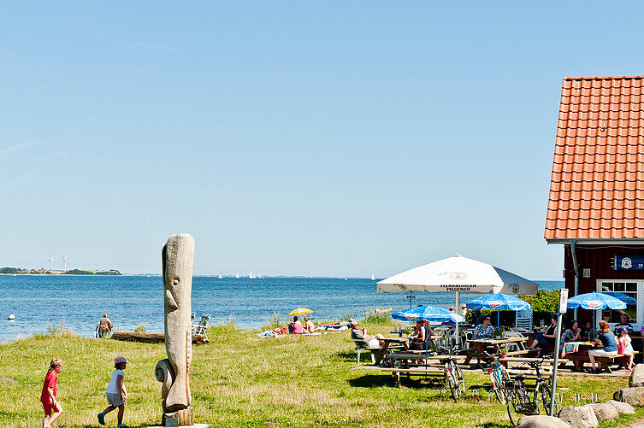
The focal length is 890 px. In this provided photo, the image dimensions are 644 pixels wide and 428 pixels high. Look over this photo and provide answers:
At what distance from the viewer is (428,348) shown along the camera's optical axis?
21.8 metres

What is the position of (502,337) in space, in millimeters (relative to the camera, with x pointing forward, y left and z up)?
(25606, -5245, -3605)

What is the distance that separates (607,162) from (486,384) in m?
9.72

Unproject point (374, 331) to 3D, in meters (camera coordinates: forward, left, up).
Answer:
(37.71, -2.22, -4.99)

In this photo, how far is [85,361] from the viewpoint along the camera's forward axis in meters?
26.1

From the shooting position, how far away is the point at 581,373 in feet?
68.8

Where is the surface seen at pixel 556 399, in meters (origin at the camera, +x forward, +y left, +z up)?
(16.63, -4.44, -3.52)

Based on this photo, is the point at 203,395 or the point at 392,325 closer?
the point at 203,395

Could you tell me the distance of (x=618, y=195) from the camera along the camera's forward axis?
24.7m

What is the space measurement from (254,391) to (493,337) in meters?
9.40

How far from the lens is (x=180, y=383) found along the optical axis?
1387cm

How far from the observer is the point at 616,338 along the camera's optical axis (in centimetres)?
2144

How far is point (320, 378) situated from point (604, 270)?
858 cm

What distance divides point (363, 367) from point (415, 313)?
3.61 metres

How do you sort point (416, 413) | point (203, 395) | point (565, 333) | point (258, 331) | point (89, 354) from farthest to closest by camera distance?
point (258, 331) > point (89, 354) > point (565, 333) > point (203, 395) > point (416, 413)

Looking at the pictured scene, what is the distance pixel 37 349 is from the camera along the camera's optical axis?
97.5 ft

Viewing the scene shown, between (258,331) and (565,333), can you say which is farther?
(258,331)

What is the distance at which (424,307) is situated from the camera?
2352 cm

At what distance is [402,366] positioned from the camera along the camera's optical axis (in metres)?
20.1

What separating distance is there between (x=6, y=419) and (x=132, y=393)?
3.78 metres

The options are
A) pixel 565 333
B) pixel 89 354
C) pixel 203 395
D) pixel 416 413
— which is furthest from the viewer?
pixel 89 354

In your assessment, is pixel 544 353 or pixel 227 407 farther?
pixel 544 353

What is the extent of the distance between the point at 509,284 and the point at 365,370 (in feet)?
15.4
